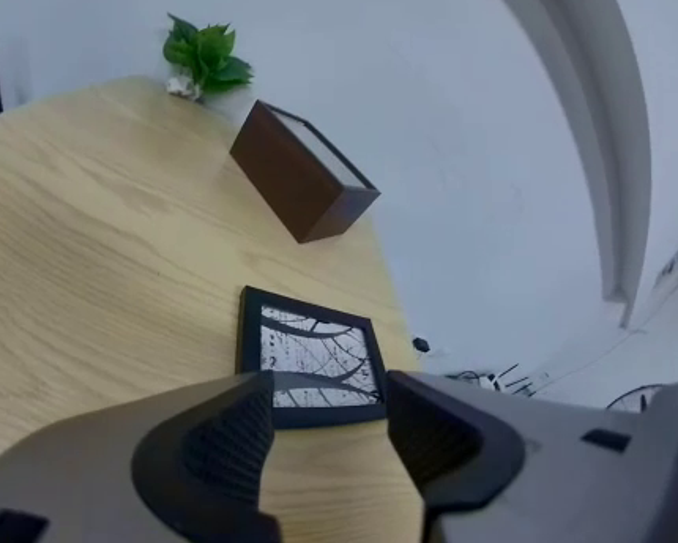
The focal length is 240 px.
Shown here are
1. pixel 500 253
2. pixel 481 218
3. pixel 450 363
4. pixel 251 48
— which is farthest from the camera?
pixel 450 363

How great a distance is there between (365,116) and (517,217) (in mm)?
594

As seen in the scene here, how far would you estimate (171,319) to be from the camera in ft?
0.503

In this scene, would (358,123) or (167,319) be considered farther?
(358,123)

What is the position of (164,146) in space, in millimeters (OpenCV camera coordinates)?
(-236, -167, 253)

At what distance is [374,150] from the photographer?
0.516m

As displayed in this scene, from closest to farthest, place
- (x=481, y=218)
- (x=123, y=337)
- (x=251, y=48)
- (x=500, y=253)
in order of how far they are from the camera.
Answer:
(x=123, y=337), (x=251, y=48), (x=481, y=218), (x=500, y=253)

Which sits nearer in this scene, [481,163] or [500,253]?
[481,163]

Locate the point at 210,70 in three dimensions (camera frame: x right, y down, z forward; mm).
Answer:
(-249, -386, 336)

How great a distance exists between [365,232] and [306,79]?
0.349 m

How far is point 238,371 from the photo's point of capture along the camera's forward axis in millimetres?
161

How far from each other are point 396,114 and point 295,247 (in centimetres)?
39.9

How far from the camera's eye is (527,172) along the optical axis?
56.4 cm

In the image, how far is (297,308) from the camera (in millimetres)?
222

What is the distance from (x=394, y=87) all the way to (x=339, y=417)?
0.581 m

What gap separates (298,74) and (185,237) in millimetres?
422

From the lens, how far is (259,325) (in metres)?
0.189

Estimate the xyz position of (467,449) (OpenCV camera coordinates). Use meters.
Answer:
(0.032, 0.045, 0.048)

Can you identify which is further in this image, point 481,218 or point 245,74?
point 481,218

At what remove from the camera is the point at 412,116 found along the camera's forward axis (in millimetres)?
465

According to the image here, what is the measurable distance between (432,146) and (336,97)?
257 millimetres

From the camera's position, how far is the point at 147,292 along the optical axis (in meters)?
0.151

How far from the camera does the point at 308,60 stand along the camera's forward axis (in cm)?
37.7
